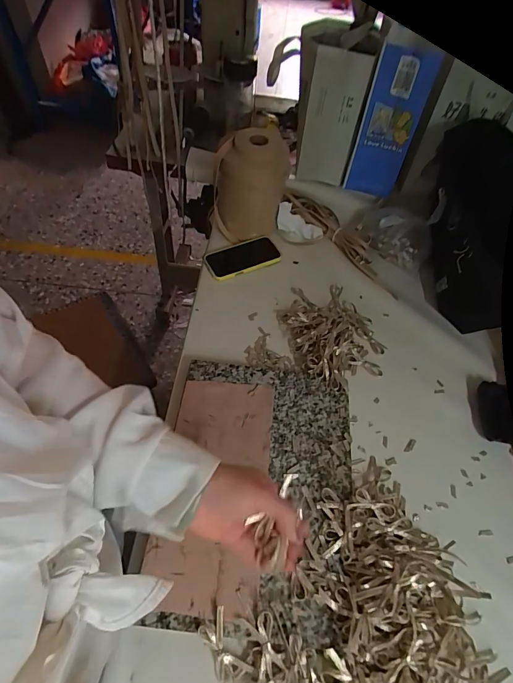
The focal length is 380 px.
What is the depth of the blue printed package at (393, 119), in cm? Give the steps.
Edges: (414, 50), (368, 194)
Real span ≈ 30.4 cm
Span in pixels = √((414 - 368)² + (194 - 50)²) = 151 px
Depth = focal length × real span / span in pixels = 380 × 30.4 / 151 = 76.5 cm
